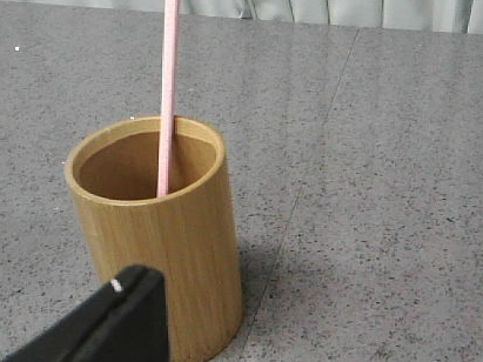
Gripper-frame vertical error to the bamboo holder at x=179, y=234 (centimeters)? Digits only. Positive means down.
7.4
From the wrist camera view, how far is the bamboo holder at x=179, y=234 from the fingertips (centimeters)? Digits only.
19.0
